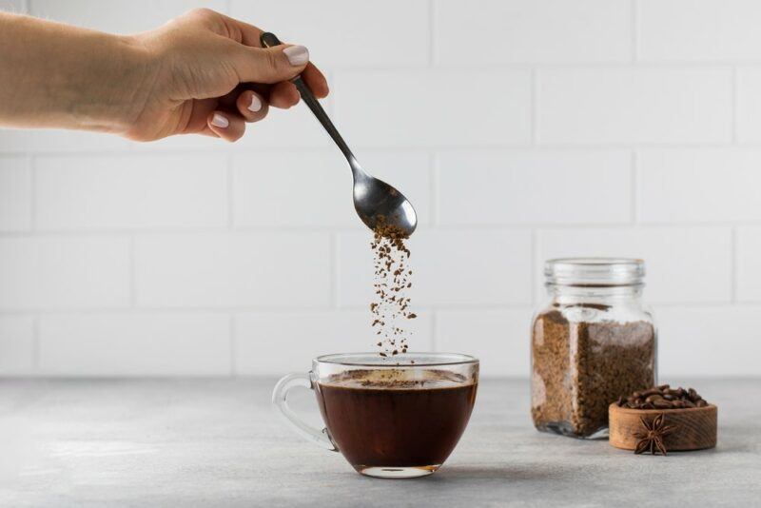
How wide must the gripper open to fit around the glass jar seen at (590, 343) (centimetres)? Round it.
~9 centimetres
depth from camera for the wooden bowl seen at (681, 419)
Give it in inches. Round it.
~38 inches
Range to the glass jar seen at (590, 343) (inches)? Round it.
~39 inches
